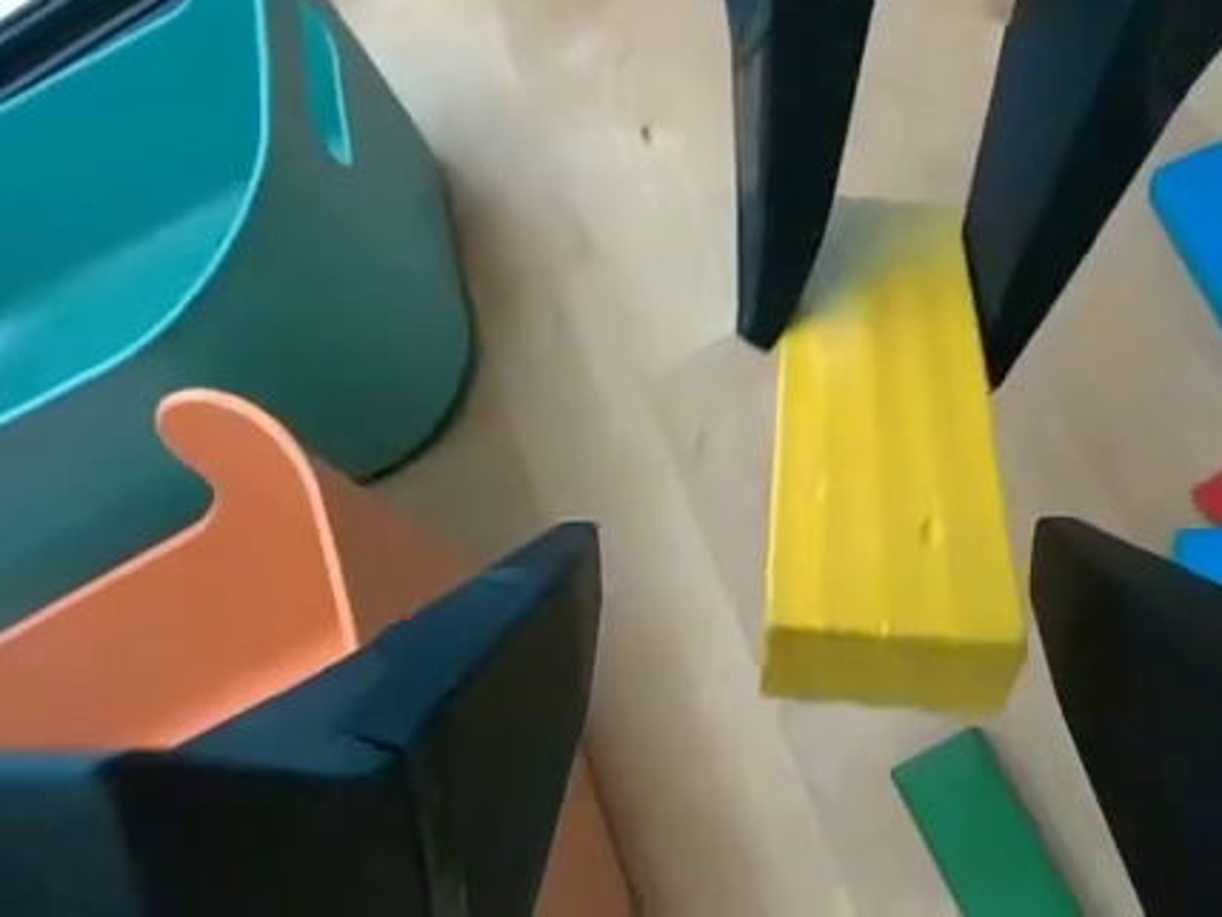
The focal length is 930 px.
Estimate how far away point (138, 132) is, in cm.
35.1
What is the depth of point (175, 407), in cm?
19.3
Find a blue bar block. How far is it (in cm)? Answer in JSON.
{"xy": [1209, 549], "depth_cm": 21.0}
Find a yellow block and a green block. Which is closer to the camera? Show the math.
Yellow block: at (892, 627), depth ≈ 8.0 cm
Green block: at (955, 789), depth ≈ 21.7 cm
Compare the depths: 8.0 < 21.7
Closer: yellow block
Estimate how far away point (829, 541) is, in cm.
8.7
